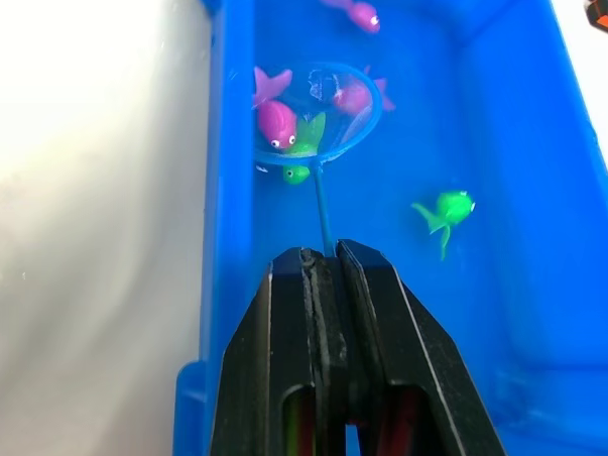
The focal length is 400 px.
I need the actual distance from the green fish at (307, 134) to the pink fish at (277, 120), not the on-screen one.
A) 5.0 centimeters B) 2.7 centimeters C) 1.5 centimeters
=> C
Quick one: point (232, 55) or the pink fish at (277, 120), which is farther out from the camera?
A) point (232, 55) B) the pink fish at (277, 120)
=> B
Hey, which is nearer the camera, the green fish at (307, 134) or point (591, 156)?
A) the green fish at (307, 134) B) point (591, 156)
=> A
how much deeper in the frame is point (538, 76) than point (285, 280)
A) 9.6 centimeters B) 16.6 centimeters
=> B
